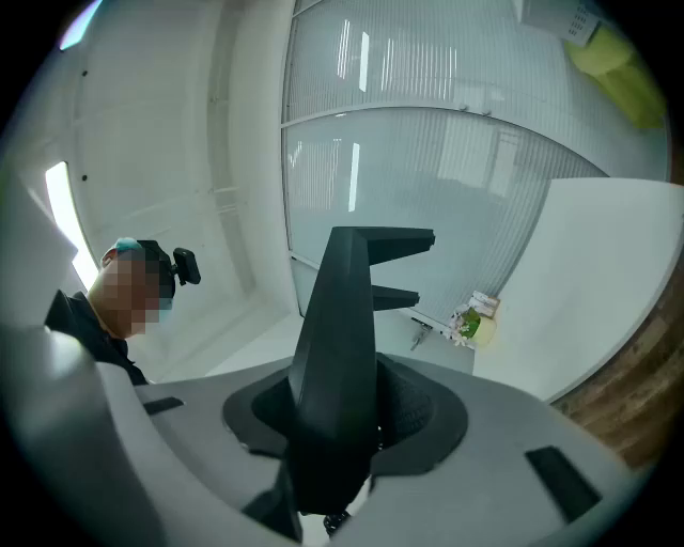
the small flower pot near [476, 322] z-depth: 56.6 cm.
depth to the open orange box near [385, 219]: Not found.
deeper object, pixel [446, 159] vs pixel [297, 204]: Pixel [297, 204].
